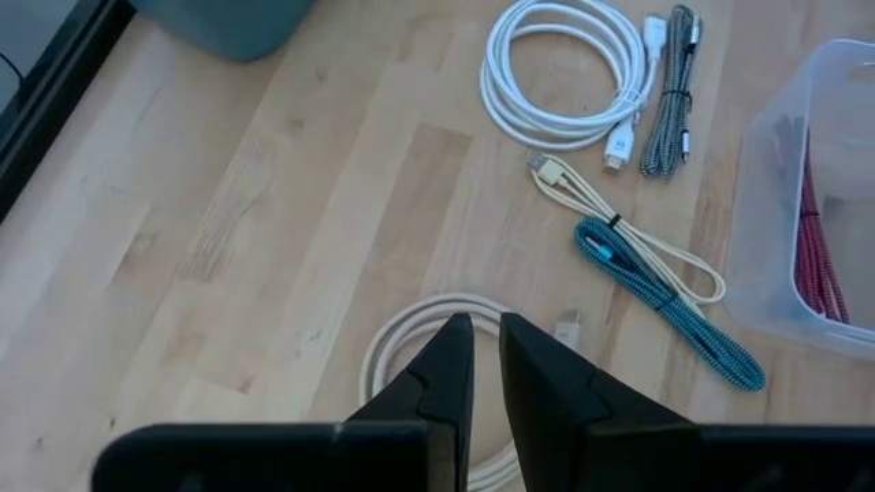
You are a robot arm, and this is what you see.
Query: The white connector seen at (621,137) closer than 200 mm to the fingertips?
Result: nope
